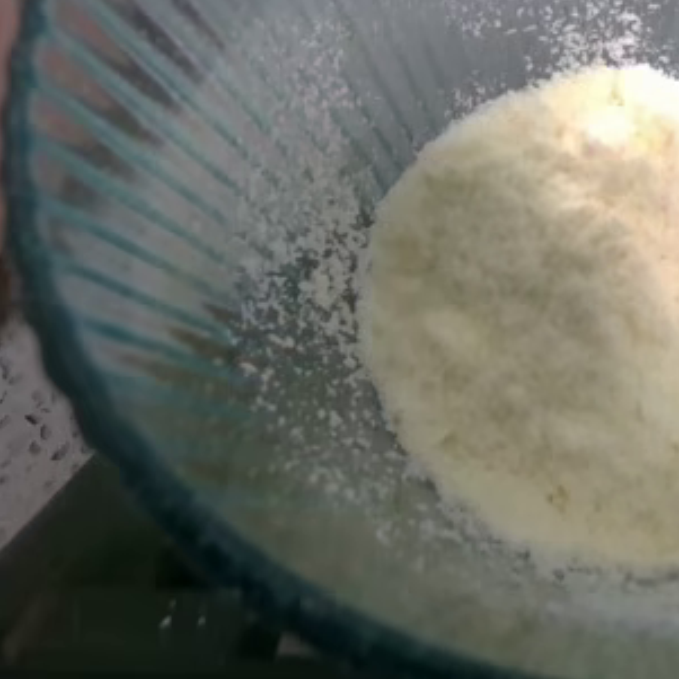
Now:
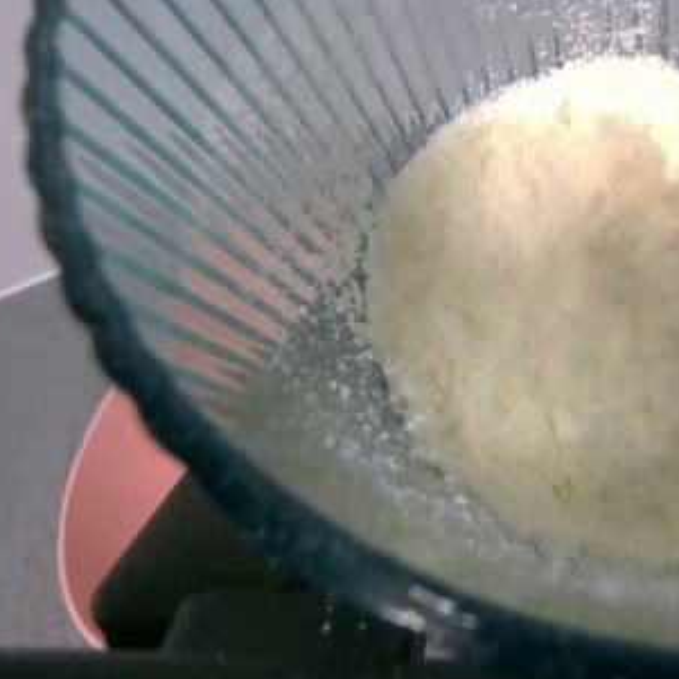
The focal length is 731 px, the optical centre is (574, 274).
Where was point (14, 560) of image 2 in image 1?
out of view
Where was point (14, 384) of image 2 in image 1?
out of view
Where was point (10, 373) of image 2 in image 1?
out of view
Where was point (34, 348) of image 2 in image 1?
out of view
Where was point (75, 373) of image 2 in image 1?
out of view
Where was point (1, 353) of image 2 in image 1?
out of view
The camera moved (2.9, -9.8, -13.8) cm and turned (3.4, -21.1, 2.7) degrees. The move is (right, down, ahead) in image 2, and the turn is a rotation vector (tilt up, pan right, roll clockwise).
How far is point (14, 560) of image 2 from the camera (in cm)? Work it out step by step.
Match in image 1: out of view, so can't triangulate
Depth by eye ≈ 42.0 cm
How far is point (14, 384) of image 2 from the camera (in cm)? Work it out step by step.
Match in image 1: out of view, so can't triangulate
Depth by eye ≈ 49.4 cm
